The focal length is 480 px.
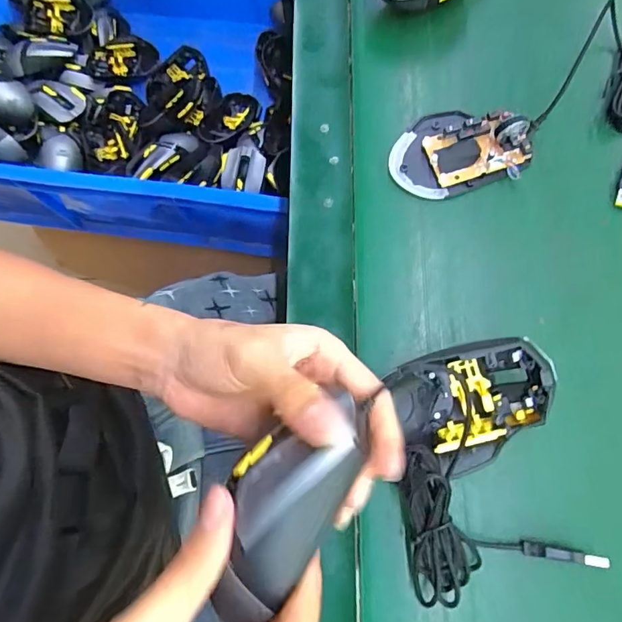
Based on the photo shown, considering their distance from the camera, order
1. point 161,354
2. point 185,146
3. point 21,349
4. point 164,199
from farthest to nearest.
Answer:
point 185,146
point 164,199
point 21,349
point 161,354

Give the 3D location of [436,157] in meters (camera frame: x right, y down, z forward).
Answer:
(0.099, -0.120, 0.363)

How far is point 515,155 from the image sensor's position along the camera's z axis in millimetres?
360

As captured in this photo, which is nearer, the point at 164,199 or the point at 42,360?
the point at 42,360

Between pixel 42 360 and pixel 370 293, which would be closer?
pixel 42 360

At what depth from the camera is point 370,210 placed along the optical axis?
37.6cm

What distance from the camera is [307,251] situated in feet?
1.206

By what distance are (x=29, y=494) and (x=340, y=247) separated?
253mm

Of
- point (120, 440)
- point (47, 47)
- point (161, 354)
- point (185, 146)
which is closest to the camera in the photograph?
point (161, 354)

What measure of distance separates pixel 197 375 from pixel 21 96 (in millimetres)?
661

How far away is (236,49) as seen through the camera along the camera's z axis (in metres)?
0.846

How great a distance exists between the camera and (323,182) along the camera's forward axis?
382 mm

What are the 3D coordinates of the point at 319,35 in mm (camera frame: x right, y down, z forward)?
(8, -242, 408)

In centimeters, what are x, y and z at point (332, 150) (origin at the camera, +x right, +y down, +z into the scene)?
(1.8, -13.2, 38.6)

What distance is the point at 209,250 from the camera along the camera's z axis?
2.536 feet

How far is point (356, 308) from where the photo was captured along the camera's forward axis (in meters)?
0.359

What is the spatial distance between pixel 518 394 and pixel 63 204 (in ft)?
2.135

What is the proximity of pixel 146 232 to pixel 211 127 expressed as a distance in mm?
191

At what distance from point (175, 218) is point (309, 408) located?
56.3cm

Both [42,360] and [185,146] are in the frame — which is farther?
[185,146]

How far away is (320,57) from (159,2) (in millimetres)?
577

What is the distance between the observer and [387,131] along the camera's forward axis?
38.4cm

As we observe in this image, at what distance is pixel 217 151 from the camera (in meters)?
0.651
